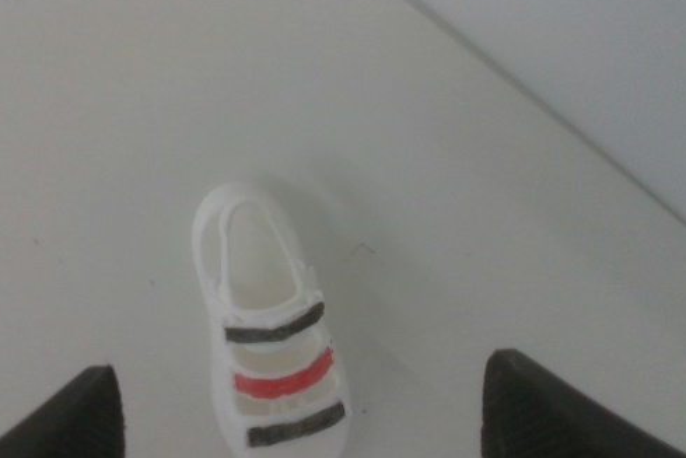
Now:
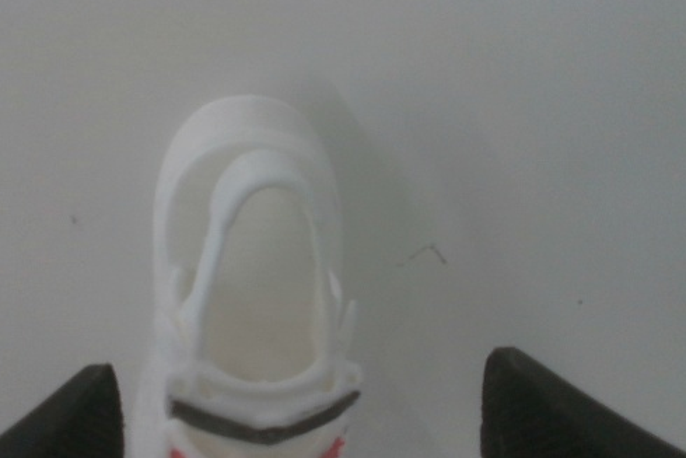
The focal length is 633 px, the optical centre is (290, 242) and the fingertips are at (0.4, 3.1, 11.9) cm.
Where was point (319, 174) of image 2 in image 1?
[275, 210]
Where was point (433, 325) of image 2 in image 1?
[381, 292]
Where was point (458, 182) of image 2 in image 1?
[363, 203]
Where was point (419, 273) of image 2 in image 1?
[360, 262]
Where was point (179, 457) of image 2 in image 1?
[240, 378]
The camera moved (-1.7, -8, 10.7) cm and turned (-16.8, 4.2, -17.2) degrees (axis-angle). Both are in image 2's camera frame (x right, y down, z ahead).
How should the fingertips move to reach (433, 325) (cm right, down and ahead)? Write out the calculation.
In image 1: (381, 292)
Lens distortion: small
With the camera's turn undone = (381, 292) rotated by (16.8, -4.2, 17.2) degrees = (344, 125)
Shift in y = 125 - 325 = -200 px
Pixels from centre = 125 - 242 = -117 px
Depth = (focal length * move down - pixels from centre * move ahead) / shift = (633 * (-8) - (-117) * 10.7) / (-200) = (-5064 - (-1251.9)) / (-200) = -3812.1 / (-200) = 19.1 cm
Right of the camera = (x - centre x) * depth / focal length = (433 - 290) * 19.1 / 633 = 4.3 cm
Down from the camera = (y - centre y) * depth / focal length = (325 - 242) * 19.1 / 633 = 2.5 cm
Offset = (right, down, depth) - fingertips = (4.3, 2.5, 19.1) - (0.4, 3.1, 11.9) = (3.9, -0.6, 7.2) cm
If I closed now, would that point be between the fingertips? no
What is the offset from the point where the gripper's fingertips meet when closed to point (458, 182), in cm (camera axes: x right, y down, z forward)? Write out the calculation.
In image 1: (363, 203)
Lens distortion: small
With the camera's turn undone = (363, 203) rotated by (16.8, -4.2, 17.2) degrees = (357, 30)
Shift in y = 30 - 182 = -152 px
Pixels from centre = 30 - 242 = -212 px
Depth = (focal length * move down - pixels from centre * move ahead) / shift = (633 * (-8) - (-212) * 10.7) / (-152) = (-5064 - (-2268.4)) / (-152) = -2795.6 / (-152) = 18.4 cm
Right of the camera = (x - centre x) * depth / focal length = (458 - 290) * 18.4 / 633 = 4.9 cm
Down from the camera = (y - centre y) * depth / focal length = (182 - 242) * 18.4 / 633 = -1.7 cm
Offset = (right, down, depth) - fingertips = (4.9, -1.7, 18.4) - (0.4, 3.1, 11.9) = (4.5, -4.8, 6.5) cm
If I closed now, would that point be between the fingertips? no
